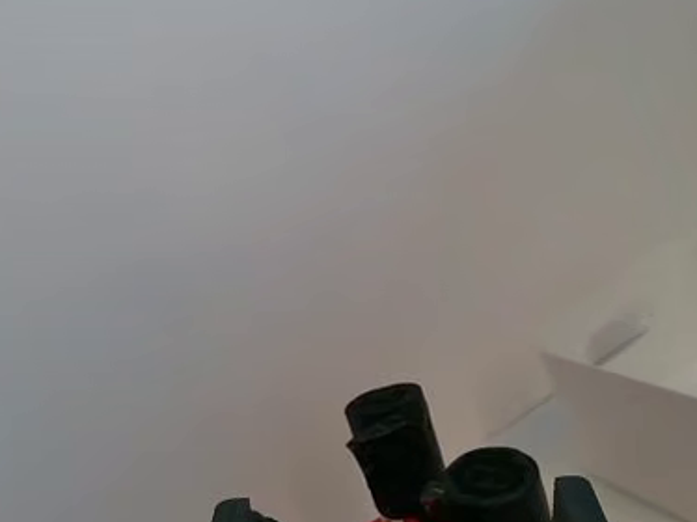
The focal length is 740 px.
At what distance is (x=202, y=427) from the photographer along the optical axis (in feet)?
1.655

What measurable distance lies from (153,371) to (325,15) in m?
0.270

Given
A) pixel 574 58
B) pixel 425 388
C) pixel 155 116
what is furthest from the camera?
pixel 574 58

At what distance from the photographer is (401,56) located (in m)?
0.550

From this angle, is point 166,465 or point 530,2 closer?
point 166,465

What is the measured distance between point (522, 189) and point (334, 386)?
9.17 inches

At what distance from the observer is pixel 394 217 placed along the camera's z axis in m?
0.562

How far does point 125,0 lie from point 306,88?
130 millimetres

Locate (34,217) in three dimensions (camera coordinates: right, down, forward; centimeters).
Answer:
(-18.5, -2.6, 43.8)

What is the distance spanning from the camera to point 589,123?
65.2cm

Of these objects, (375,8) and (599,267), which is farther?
(599,267)

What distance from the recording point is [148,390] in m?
0.483

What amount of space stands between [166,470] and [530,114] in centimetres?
40.1

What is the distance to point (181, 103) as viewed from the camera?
47.4 cm

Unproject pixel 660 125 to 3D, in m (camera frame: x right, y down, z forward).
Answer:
(0.302, -0.131, 0.698)

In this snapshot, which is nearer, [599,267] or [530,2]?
[530,2]

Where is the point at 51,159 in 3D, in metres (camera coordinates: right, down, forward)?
(-0.175, -0.060, 0.439)

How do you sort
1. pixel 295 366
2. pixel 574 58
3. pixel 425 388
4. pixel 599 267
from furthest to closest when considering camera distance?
pixel 599 267, pixel 574 58, pixel 425 388, pixel 295 366

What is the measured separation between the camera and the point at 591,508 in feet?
0.554

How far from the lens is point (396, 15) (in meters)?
0.543

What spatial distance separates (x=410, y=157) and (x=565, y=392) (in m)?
0.208

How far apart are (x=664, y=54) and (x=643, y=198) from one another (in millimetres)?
138

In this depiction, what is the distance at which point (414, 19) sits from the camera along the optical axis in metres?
0.552
